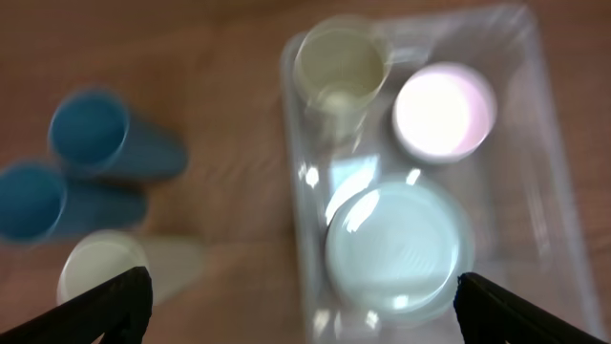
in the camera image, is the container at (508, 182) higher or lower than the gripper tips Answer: higher
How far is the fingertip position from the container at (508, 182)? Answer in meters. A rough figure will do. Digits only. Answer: 0.42
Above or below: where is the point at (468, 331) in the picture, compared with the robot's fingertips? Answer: below
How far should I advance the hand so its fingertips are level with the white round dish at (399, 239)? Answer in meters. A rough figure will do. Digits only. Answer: 0.27
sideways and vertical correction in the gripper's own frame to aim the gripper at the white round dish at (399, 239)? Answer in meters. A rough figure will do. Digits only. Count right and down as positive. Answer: (+0.13, +0.20)
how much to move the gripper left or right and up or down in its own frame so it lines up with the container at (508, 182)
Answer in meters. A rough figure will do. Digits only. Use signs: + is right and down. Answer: (+0.27, +0.12)
